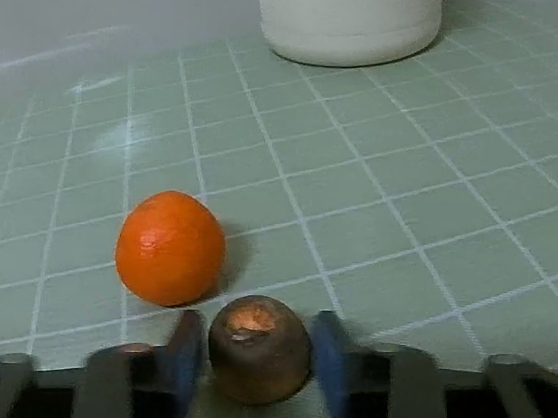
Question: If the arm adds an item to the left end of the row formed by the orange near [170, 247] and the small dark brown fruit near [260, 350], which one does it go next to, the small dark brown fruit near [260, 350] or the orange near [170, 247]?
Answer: The orange.

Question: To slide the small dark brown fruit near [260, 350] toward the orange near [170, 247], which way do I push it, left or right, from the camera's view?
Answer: Left.

